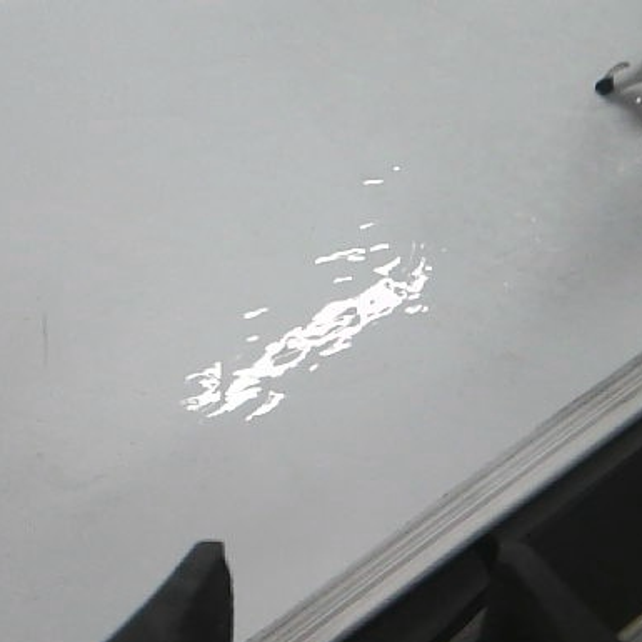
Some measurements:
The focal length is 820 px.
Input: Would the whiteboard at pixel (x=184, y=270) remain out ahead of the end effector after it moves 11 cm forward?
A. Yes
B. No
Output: A
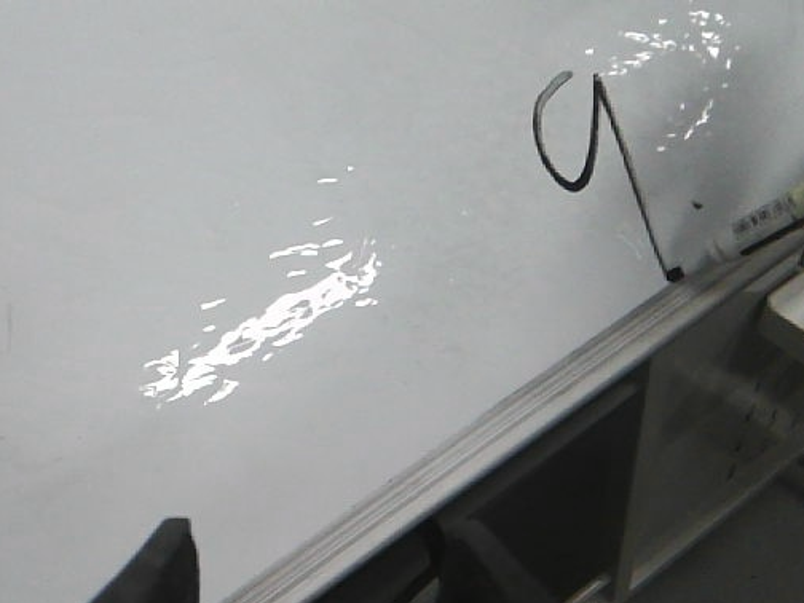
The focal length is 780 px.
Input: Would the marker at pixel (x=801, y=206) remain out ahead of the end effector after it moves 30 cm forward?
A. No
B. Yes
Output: A
